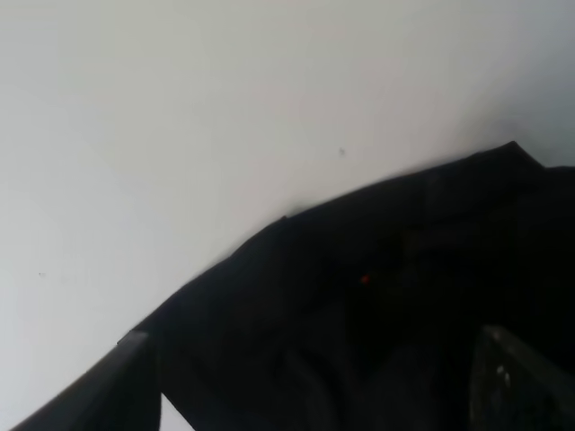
What distance is the shirt at pixel (378, 296) from the camera at? Answer: 27.7 centimetres
Distance, the shirt at pixel (378, 296) to the spot at pixel (183, 45)? Answer: 15.7 centimetres
From this vantage point, how far off is the spot at pixel (452, 104)? Answer: 28.5 centimetres
What's the camera depth reading for the spot at pixel (250, 156)? Answer: 27.5 centimetres
How far does the camera sit from the spot at pixel (183, 45)? Answer: 26.5 centimetres
Along the viewing direction, how far away is the spot at pixel (305, 125)? Answer: 27.6 centimetres
